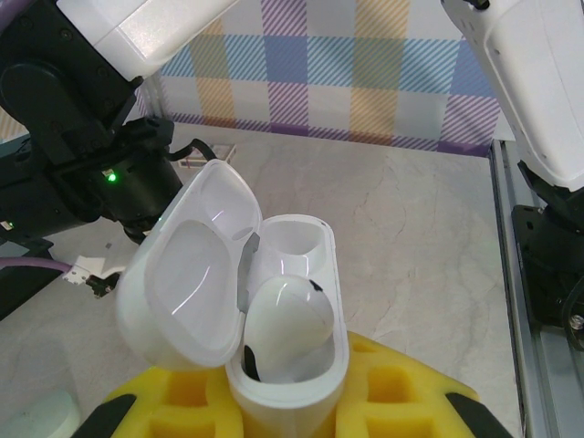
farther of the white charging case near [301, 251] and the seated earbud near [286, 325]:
The white charging case
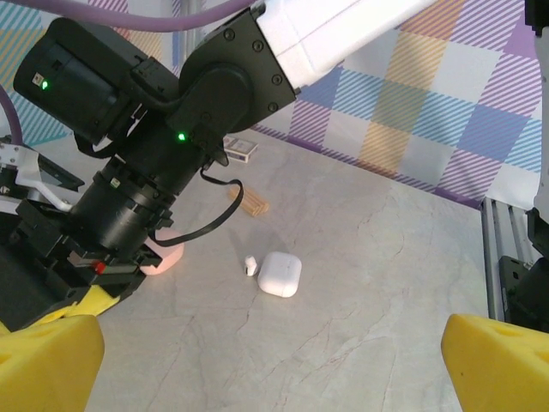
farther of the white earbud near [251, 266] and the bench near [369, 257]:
The bench
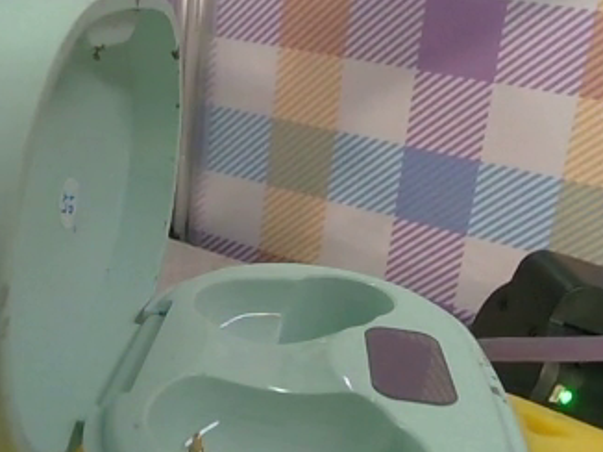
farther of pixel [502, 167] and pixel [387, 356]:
Pixel [502, 167]
